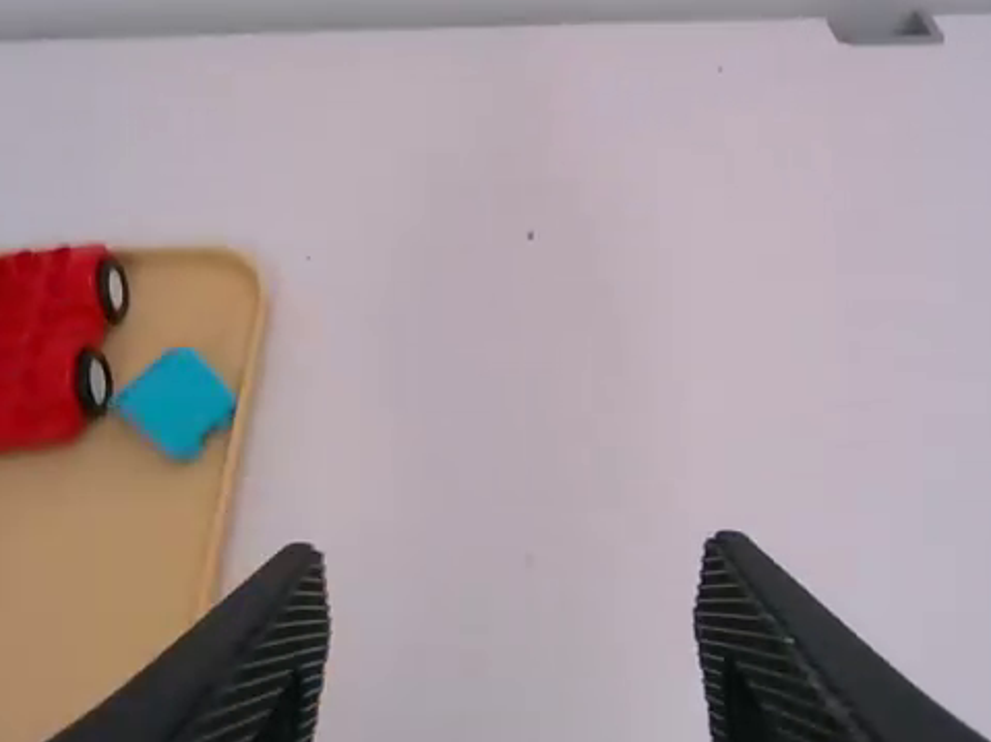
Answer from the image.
gripper has to go right for the tray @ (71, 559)? Answer: nope
Find the depth of the tray. (in mm) A rough figure will do. Answer: Roughly 286 mm from the viewpoint.
